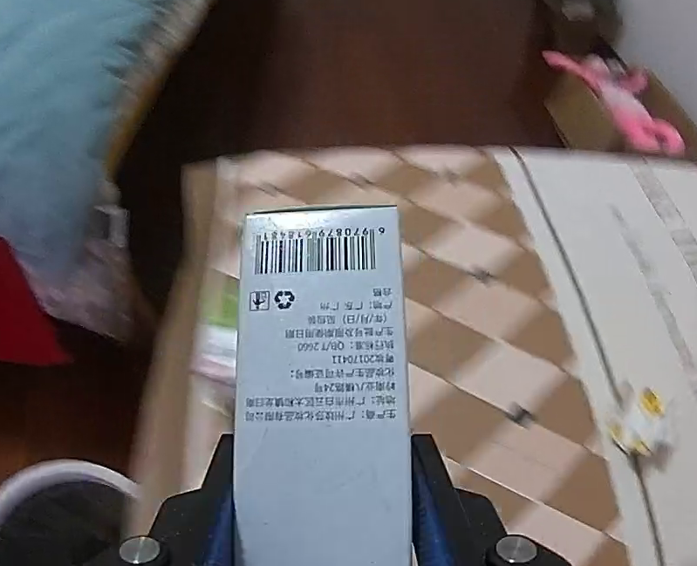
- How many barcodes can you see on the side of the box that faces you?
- There is one barcode on that side of the box.
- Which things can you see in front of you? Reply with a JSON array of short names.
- ["printed box", "table", "pink toy", "white and yellow wrapper", "light blue fabric", "red item", "round bin"]
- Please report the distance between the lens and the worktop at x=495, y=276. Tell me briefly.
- 41.3 centimeters or so.
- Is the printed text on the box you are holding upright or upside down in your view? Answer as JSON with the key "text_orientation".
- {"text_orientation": "upside down"}
